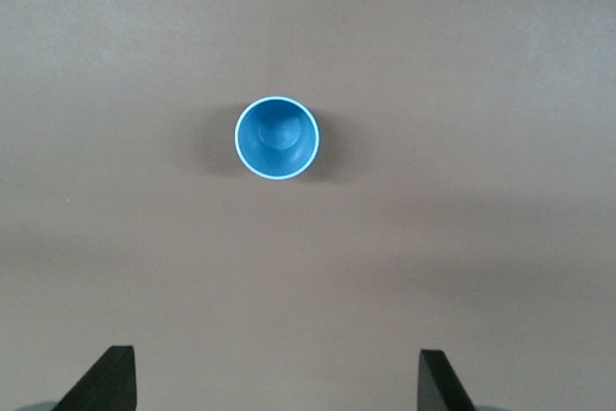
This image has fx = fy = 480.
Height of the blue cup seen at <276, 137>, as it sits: 7.2 cm
